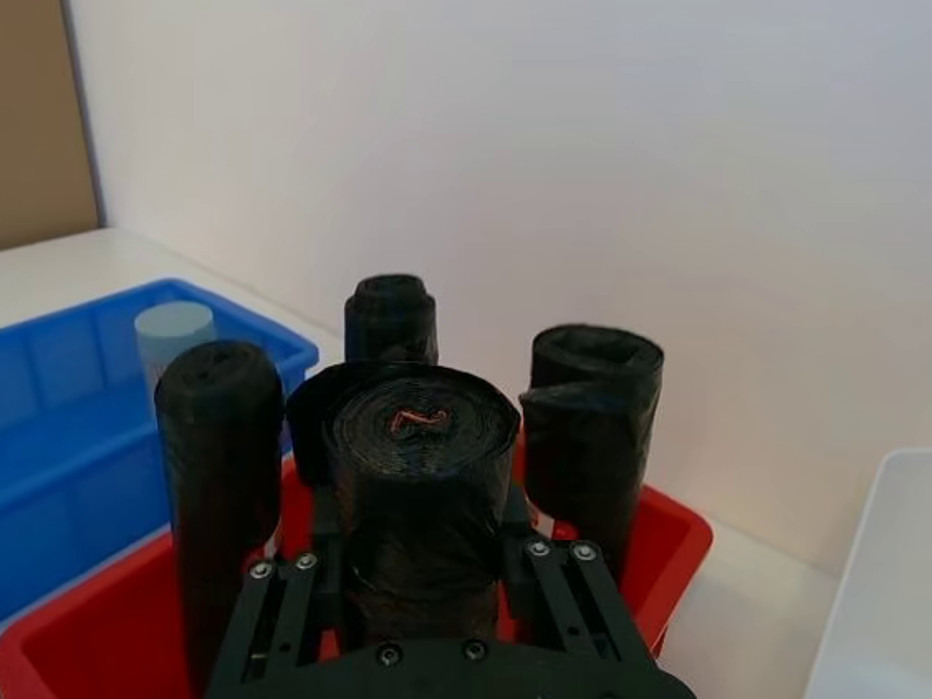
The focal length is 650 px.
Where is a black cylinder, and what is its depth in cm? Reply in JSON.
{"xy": [591, 401], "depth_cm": 22.2}
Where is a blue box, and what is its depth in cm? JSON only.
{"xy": [20, 459], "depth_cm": 41.4}
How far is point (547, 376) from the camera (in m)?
0.235
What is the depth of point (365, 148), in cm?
49.1
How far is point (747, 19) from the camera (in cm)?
30.0
